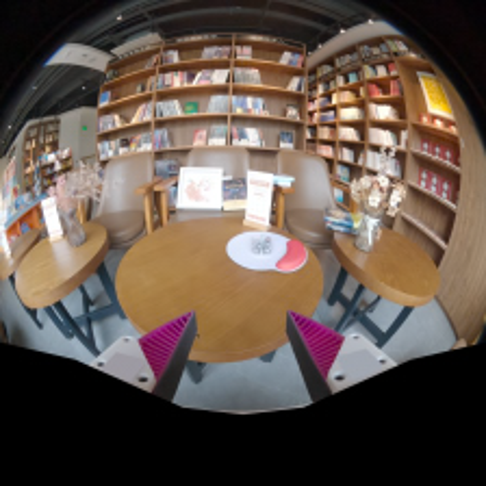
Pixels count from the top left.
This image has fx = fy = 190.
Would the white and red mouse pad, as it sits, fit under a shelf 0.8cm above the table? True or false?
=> false
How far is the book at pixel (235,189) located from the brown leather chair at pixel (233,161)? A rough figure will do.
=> approx. 23cm
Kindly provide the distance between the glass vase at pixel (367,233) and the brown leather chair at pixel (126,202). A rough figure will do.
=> approx. 147cm
